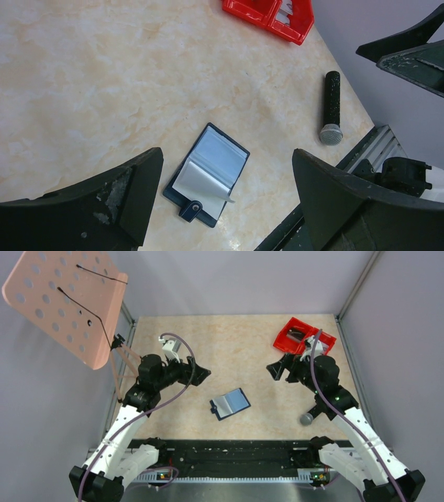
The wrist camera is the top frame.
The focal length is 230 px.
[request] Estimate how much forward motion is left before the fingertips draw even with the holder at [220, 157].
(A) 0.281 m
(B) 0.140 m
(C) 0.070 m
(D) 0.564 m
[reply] B
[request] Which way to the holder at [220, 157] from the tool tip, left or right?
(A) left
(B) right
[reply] A
